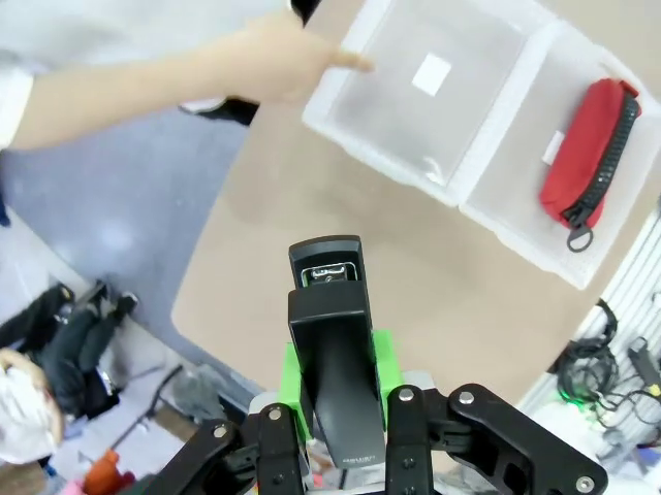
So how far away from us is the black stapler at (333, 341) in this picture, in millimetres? approx. 120 millimetres
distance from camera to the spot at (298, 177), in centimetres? approx. 52.4 centimetres
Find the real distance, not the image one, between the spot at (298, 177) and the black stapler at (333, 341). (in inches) approx. 16.9 inches
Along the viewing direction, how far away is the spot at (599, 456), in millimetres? approx. 683 millimetres
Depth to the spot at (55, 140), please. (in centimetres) approx. 27.8 centimetres
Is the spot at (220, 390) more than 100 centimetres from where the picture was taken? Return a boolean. true
